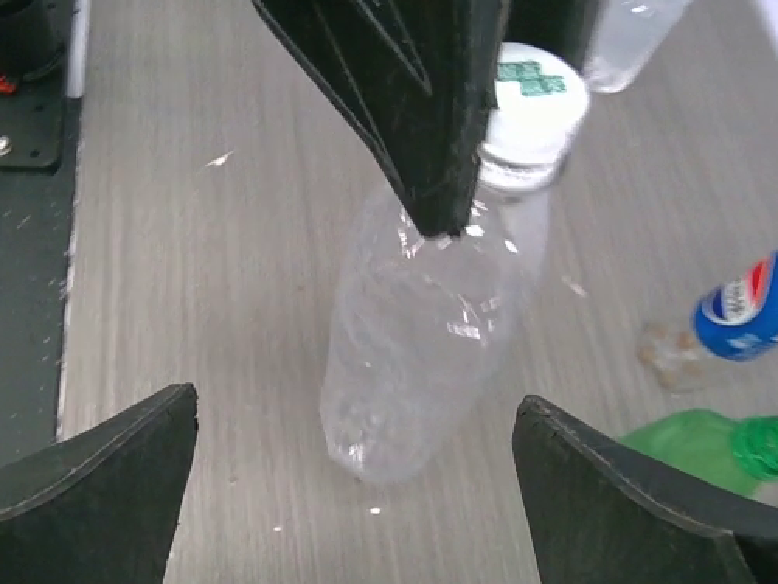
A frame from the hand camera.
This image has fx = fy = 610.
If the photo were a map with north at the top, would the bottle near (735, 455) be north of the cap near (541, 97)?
no
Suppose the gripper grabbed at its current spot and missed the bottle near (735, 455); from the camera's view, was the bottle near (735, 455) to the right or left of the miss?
right
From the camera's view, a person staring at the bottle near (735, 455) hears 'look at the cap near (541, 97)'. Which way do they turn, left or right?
left
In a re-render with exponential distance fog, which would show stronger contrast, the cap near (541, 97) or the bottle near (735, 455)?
the cap
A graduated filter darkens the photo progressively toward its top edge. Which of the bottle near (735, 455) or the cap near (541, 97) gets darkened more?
the cap
